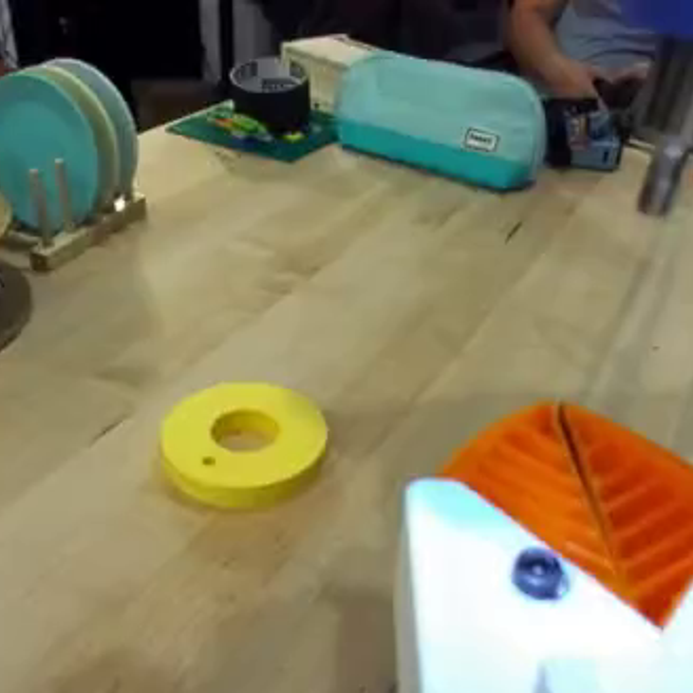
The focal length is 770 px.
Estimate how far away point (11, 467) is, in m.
0.404
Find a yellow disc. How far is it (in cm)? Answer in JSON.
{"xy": [241, 432], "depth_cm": 43.2}
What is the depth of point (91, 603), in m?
0.338
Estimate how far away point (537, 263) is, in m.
0.640
